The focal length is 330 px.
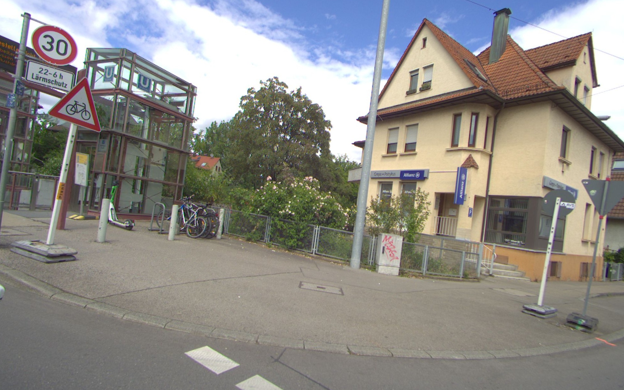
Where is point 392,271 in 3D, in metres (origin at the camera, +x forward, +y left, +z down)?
(9.16, -2.24, 2.08)

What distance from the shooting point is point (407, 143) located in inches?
705

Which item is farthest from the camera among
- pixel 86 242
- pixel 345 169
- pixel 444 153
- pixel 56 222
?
pixel 345 169

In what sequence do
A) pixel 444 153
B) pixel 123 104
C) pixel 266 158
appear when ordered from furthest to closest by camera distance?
1. pixel 266 158
2. pixel 444 153
3. pixel 123 104

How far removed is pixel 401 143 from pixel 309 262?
11.4 meters

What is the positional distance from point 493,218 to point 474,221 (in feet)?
4.13

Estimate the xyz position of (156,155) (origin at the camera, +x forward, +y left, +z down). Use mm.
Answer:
(11437, 5394, -1316)

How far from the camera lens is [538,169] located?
13.9 metres

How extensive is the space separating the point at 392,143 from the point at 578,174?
29.7 feet

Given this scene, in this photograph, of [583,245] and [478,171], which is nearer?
[478,171]

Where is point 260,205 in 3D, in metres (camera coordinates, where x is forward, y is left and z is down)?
(10.79, 1.70, 0.33)

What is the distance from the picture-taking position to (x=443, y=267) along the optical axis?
11.8 m

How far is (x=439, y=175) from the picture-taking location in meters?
15.9

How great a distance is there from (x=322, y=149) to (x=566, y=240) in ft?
106

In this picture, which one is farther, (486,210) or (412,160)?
(412,160)

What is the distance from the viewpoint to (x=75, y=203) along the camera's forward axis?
34.2 feet

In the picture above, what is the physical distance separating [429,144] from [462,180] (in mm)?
3016

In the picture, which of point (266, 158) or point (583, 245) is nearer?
point (583, 245)

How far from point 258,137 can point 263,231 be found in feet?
91.7

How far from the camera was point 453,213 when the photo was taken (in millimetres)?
16606

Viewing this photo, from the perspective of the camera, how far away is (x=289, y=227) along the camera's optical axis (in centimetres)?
1013

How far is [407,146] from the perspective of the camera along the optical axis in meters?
18.0

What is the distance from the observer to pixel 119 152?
1020 centimetres
